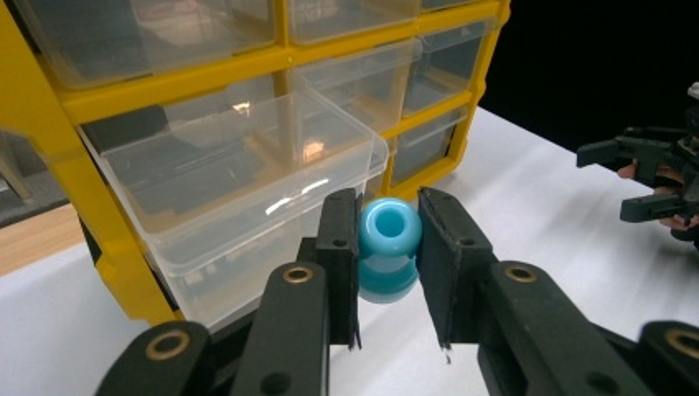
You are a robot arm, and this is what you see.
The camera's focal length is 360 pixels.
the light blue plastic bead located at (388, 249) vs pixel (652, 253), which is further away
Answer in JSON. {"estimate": "pixel (652, 253)"}
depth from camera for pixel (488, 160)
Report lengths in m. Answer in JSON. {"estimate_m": 0.513}
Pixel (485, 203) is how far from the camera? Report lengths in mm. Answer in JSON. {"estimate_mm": 447}
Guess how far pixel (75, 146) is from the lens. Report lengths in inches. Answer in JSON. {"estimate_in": 6.4}
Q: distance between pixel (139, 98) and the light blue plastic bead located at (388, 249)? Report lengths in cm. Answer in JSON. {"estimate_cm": 15.4}
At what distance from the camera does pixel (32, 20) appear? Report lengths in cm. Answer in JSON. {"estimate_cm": 14.0}
